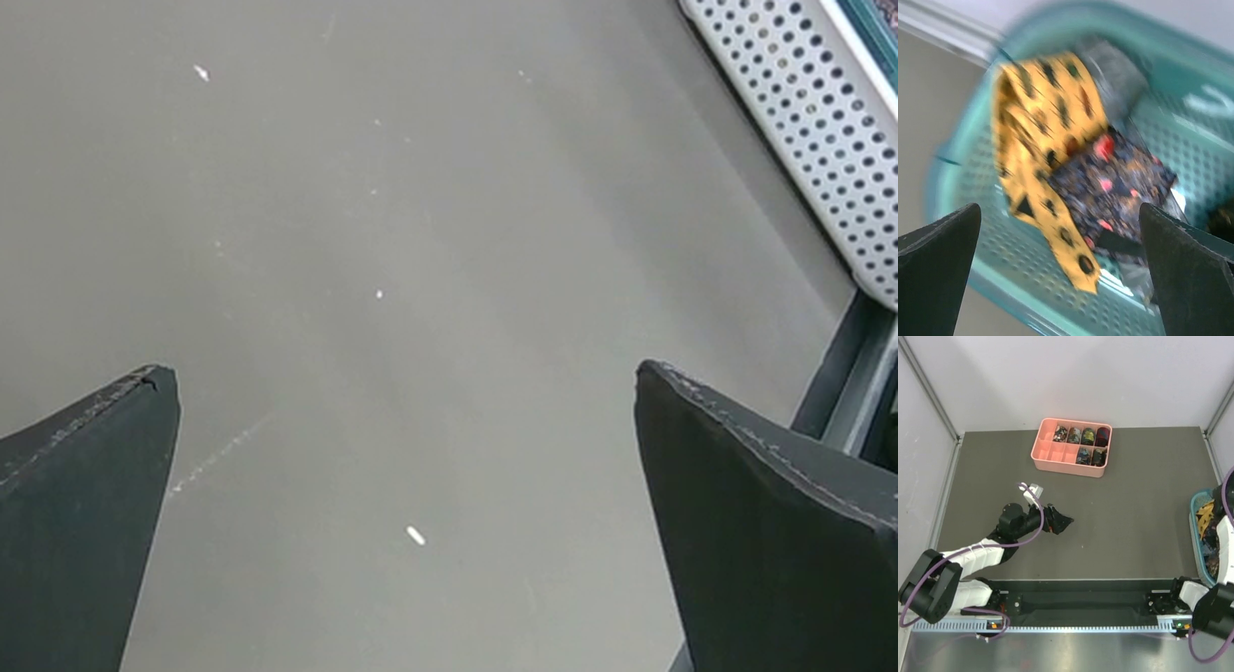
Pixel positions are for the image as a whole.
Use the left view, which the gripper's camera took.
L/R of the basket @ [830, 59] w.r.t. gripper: Right.
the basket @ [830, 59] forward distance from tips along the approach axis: 329 mm.
